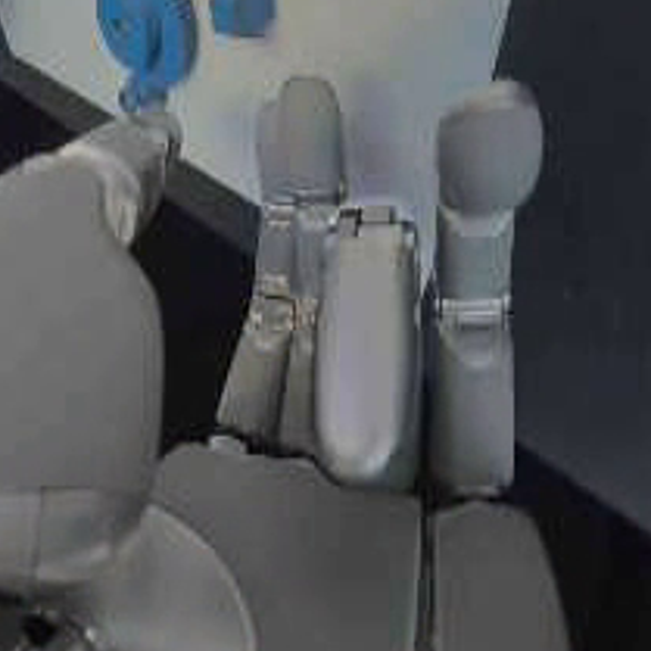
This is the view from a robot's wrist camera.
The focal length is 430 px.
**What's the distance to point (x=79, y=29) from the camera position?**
The camera is 7.8 inches from point (x=79, y=29).

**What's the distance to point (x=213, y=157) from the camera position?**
The camera is 8.3 inches from point (x=213, y=157).

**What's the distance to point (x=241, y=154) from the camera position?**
The camera is 7.8 inches from point (x=241, y=154).

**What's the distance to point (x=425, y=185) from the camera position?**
The camera is 6.1 inches from point (x=425, y=185).

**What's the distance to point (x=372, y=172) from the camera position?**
The camera is 6.5 inches from point (x=372, y=172).

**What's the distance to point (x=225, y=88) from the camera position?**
The camera is 6.9 inches from point (x=225, y=88).

